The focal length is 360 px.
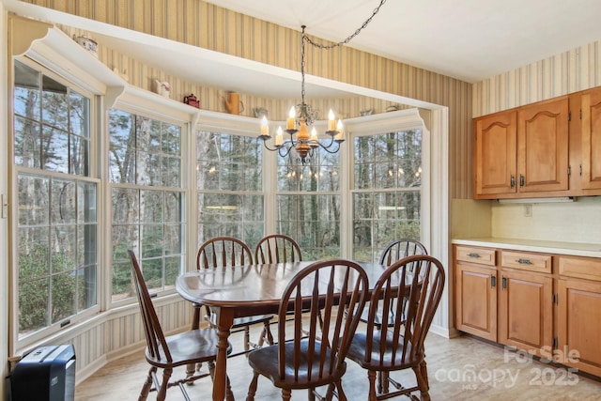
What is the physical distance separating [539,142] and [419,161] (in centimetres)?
103

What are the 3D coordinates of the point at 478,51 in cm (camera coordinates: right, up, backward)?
(145, 122, -290)

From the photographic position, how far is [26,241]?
2098 mm

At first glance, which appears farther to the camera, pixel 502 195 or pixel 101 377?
pixel 502 195

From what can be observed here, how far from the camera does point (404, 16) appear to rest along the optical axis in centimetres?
238

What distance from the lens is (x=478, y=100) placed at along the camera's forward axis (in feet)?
11.7

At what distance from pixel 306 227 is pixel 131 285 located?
6.14 ft

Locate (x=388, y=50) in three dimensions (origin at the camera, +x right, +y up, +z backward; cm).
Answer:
(71, 121, -288)

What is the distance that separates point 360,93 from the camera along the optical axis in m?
3.01

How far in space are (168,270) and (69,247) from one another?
41.0 inches

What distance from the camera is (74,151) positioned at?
99.9 inches

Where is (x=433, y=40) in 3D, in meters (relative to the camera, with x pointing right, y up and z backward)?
(1.02, 1.22, -2.73)

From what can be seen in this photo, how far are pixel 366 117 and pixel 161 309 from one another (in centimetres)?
280

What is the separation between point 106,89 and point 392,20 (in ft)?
7.18

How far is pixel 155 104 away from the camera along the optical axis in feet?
10.4

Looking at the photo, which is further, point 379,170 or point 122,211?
point 379,170

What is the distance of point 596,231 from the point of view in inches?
116

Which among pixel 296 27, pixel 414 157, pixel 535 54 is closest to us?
pixel 296 27

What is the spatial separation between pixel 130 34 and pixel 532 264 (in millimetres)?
3223

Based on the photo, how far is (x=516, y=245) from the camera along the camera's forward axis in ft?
9.53

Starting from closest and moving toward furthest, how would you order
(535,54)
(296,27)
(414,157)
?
(296,27) → (535,54) → (414,157)

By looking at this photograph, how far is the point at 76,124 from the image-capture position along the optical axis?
257 cm

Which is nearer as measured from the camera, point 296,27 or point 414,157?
point 296,27
